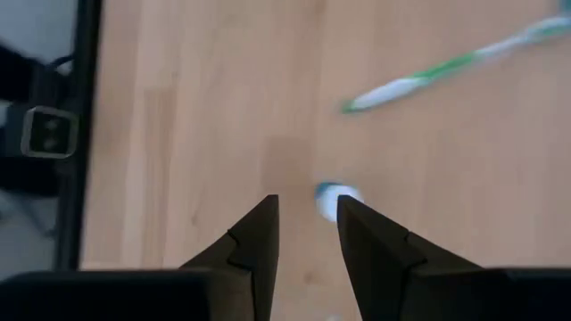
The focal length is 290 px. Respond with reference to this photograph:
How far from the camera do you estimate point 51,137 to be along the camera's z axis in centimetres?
26.7

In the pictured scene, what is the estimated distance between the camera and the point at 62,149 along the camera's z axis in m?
0.278

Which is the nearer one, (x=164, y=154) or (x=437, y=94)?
(x=437, y=94)

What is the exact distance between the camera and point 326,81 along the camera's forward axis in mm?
263

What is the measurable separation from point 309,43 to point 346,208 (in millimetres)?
212

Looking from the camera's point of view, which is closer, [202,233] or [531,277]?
[531,277]

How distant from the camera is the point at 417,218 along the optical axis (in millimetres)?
246

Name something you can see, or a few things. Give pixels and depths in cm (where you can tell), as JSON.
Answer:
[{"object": "white cap", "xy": [332, 198]}, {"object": "green-and-white toothbrush", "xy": [446, 64], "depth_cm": 24.0}]

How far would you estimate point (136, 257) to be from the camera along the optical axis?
287 millimetres

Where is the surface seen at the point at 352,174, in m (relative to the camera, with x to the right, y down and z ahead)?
(0.061, 0.014, 0.256)

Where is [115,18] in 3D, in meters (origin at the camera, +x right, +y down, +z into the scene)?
(-0.178, -0.148, 0.302)

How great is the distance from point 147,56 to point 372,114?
0.230 metres

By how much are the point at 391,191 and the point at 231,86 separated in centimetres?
17.6

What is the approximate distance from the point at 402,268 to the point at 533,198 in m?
0.247

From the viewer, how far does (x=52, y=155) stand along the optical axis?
268 mm

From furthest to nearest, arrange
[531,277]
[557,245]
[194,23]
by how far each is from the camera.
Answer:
[194,23] → [557,245] → [531,277]

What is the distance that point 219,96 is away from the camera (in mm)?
279

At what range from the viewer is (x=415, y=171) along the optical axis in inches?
9.75
